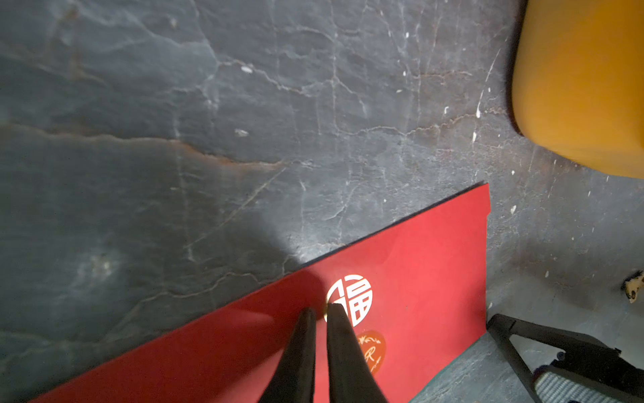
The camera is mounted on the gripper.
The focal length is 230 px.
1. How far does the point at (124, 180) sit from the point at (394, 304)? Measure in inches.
Approximately 4.9 in.
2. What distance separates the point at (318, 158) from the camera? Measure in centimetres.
Approximately 8.8 cm.
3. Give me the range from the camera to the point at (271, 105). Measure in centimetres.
Approximately 7.7 cm.
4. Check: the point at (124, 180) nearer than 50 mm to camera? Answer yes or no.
No.
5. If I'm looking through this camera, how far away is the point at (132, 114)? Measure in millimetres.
Approximately 61 mm.
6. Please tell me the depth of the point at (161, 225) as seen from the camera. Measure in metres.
Approximately 0.068 m.
